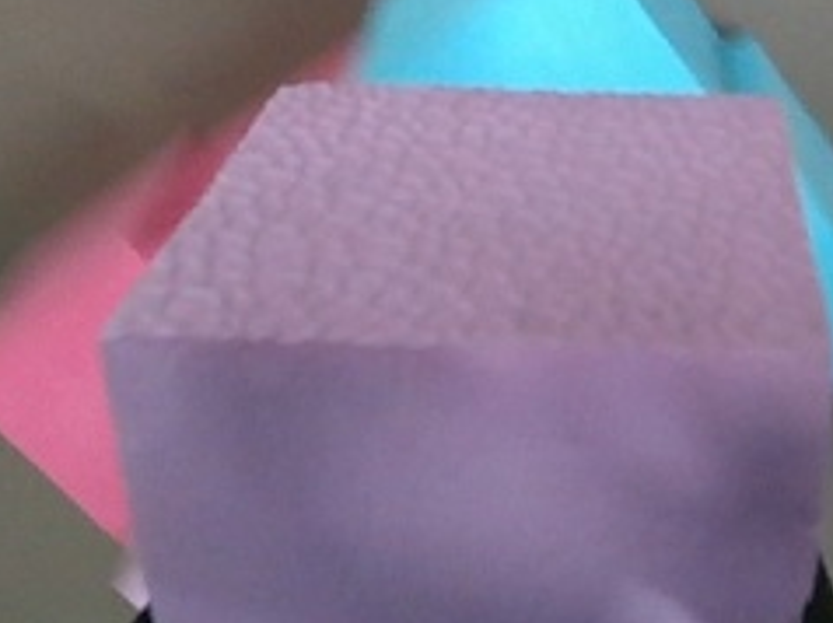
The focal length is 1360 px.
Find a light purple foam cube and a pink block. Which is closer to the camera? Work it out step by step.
Light purple foam cube: at (470, 376), depth ≈ 10.8 cm
Pink block: at (29, 362), depth ≈ 30.3 cm
Compare the depths: 10.8 < 30.3
Answer: light purple foam cube
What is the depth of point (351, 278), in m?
0.117
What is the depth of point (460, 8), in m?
0.273
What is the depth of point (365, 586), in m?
0.116
